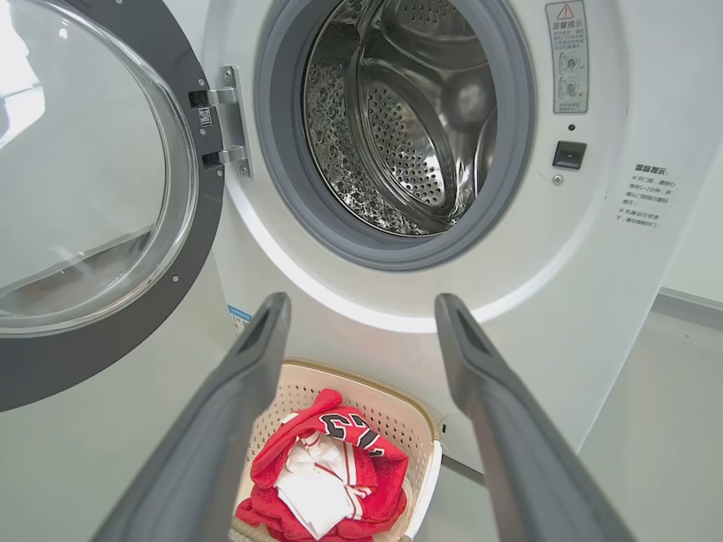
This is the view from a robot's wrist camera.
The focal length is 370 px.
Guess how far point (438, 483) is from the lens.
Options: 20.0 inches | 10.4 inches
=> 20.0 inches
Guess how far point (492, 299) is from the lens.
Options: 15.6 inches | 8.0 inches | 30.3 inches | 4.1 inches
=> 15.6 inches
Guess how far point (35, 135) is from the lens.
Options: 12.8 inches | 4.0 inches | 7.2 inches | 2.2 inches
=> 12.8 inches
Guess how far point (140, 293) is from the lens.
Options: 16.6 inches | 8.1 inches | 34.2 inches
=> 16.6 inches
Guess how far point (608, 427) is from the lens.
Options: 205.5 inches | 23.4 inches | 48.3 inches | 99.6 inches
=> 23.4 inches
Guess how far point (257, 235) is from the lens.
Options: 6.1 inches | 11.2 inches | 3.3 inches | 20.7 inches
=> 20.7 inches
